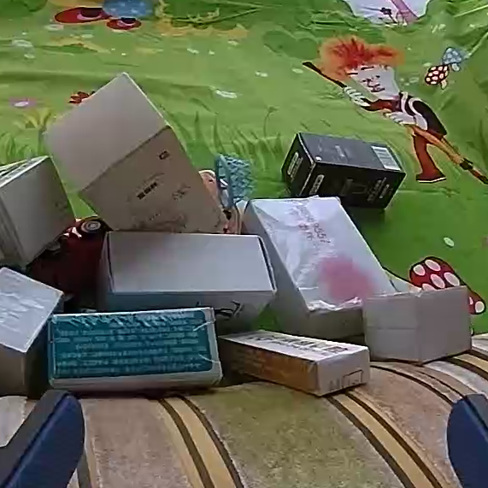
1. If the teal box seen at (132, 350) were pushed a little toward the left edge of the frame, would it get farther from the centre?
Yes
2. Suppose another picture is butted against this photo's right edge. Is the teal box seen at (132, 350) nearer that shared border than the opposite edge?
No
